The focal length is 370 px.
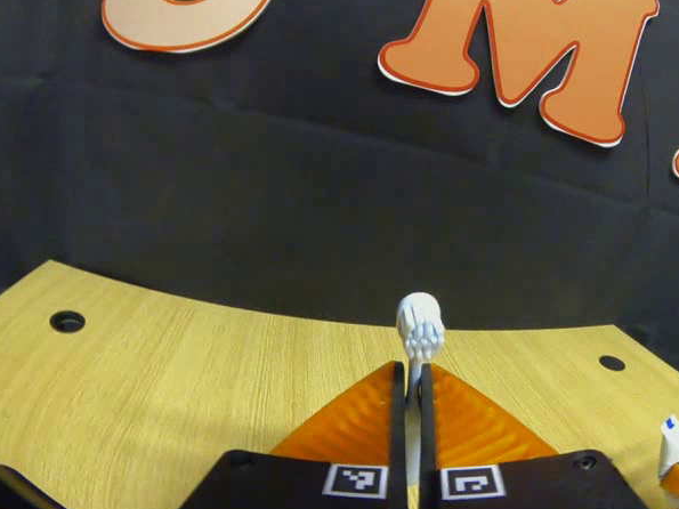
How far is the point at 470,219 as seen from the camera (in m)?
0.477

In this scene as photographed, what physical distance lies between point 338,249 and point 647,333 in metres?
0.757

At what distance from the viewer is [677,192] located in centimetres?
43.1

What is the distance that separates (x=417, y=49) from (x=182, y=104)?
298 mm

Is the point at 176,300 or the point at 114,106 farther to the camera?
the point at 176,300

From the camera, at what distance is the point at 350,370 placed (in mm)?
470

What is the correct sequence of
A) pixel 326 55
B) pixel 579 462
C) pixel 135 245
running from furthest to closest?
pixel 135 245
pixel 326 55
pixel 579 462

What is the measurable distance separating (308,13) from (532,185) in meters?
0.392

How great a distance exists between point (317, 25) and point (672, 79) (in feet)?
1.797

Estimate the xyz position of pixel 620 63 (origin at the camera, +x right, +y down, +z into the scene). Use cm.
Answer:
(38.1, -29.4, 32.6)

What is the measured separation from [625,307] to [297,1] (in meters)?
0.840

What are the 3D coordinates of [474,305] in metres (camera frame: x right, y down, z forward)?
(0.211, 0.097, 0.551)

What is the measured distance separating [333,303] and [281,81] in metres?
0.354

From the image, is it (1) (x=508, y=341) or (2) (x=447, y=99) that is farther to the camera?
(1) (x=508, y=341)

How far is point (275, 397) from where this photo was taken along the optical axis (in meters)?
0.399

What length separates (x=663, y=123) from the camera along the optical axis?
1.204 ft

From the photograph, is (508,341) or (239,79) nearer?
(239,79)

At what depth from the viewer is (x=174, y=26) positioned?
33.5 centimetres

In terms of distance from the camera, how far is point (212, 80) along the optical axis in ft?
1.239

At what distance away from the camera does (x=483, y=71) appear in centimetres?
36.2

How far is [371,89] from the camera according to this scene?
0.386 meters

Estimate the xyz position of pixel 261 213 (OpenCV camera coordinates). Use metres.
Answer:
(-0.102, -0.057, 0.468)

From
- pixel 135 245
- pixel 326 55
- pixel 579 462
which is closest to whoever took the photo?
pixel 579 462
